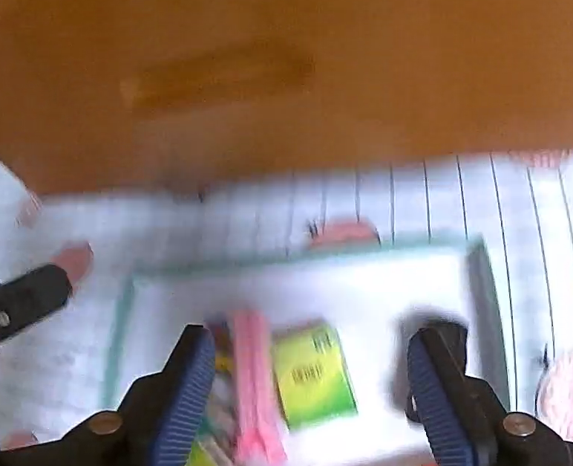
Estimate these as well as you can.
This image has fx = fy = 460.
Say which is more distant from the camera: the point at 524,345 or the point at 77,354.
point at 77,354

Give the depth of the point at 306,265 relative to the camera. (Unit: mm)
378

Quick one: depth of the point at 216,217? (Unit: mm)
436

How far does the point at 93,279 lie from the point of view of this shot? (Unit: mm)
444

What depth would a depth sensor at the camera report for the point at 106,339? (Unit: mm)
399

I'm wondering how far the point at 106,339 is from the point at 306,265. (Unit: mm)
201

